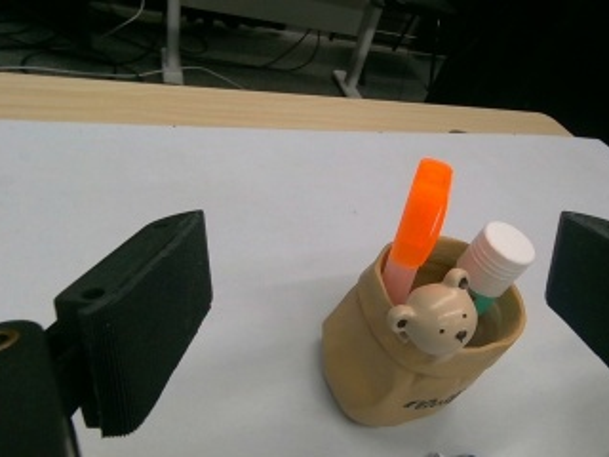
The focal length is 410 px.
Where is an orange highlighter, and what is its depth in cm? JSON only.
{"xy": [427, 204], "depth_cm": 15.3}
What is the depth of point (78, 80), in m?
0.368
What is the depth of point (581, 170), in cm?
51.3
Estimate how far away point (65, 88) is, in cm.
35.6
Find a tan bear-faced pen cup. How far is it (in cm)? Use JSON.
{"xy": [392, 383], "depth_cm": 18.5}
